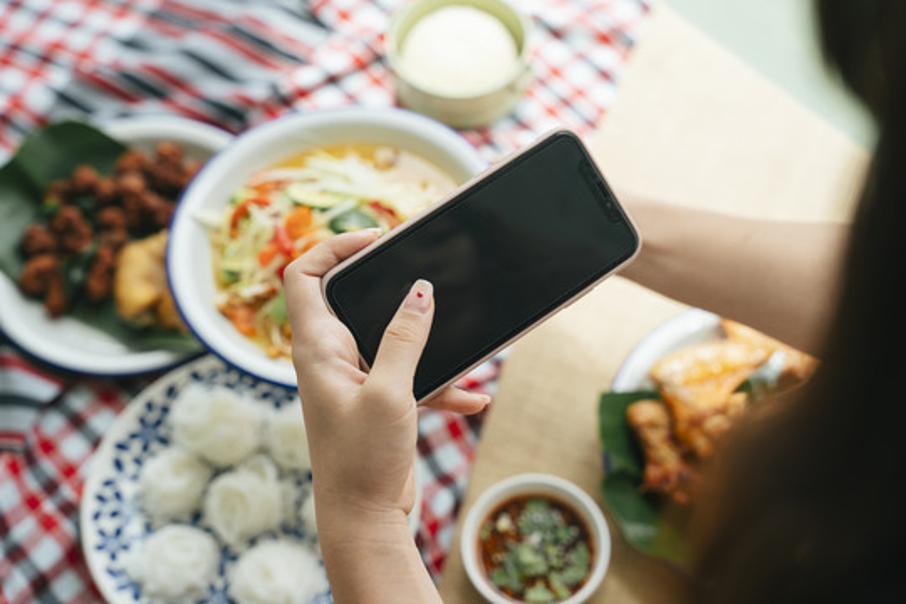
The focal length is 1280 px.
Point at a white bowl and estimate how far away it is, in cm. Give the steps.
Pixel: (267, 155)
Edges: (177, 302), (408, 111)
Size in the image = sqrt((408 - 177)**2 + (302 - 111)**2) = 300 px
Actual size ~ 18.3 cm
Distance from the camera = focal length * actual size / size in the image = 1280 * 18.3 / 300 = 78.1 cm
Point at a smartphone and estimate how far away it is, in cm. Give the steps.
Pixel: (490, 259)
Edges: (353, 333), (611, 192)
Size in the image = sqrt((611 - 353)**2 + (333 - 192)**2) = 294 px
Actual size ~ 14.9 cm
Distance from the camera = focal length * actual size / size in the image = 1280 * 14.9 / 294 = 64.9 cm
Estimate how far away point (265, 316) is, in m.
0.77
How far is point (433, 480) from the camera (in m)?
0.78
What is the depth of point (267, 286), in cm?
76.6
